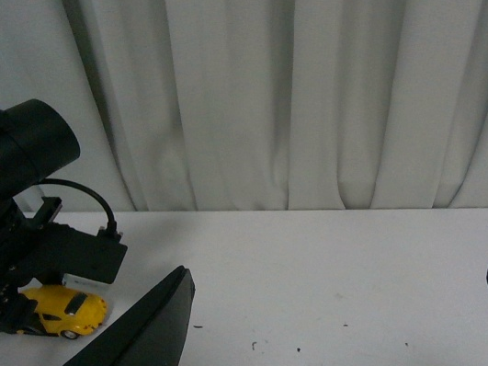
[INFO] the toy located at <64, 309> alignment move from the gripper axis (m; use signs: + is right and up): (-0.230, -0.208)
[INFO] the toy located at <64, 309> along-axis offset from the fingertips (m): 0.166
